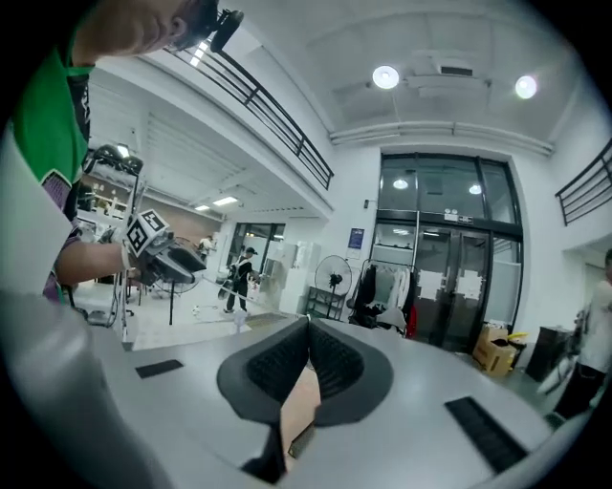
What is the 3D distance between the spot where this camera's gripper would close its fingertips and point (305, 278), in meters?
3.038

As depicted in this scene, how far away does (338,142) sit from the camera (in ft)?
11.925

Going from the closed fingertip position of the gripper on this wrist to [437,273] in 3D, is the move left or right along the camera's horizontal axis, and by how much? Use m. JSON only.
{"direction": "right", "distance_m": 2.627}

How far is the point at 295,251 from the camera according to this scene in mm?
3463

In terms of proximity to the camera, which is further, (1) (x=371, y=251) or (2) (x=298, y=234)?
(2) (x=298, y=234)

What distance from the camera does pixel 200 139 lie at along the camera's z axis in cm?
164.7

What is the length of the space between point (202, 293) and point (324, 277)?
3.189m

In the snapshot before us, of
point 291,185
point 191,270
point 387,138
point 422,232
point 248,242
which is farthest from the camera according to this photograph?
point 248,242

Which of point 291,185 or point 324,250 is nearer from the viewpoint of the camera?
point 291,185

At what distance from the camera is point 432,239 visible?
2540 mm

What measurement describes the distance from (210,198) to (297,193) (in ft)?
11.292

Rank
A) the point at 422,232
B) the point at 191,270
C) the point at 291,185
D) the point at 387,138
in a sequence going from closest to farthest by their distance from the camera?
the point at 191,270, the point at 291,185, the point at 422,232, the point at 387,138

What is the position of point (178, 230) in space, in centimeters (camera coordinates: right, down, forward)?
(-517.0, -71.1, 454.0)

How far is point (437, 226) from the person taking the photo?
2509 mm

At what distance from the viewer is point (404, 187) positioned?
3.057 metres

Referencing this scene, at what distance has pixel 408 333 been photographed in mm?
2025

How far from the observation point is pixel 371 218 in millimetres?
3031

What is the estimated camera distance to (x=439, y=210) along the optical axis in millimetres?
2556

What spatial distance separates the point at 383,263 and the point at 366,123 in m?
4.146

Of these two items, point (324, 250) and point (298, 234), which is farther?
point (298, 234)

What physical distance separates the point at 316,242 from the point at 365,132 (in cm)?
326.9

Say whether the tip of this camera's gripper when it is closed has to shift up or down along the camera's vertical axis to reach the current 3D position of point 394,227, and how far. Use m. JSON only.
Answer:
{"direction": "up", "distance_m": 0.530}

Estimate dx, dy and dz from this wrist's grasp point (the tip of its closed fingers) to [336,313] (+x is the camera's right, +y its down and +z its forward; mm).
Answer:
(591, 1382, 2895)

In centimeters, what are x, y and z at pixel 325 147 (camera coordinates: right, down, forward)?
(44.9, -282.7, 355.0)

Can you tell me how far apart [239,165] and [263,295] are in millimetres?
3130

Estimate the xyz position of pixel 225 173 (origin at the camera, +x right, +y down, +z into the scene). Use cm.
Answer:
(-183.8, -164.5, 269.0)

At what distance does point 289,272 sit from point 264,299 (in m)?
1.128
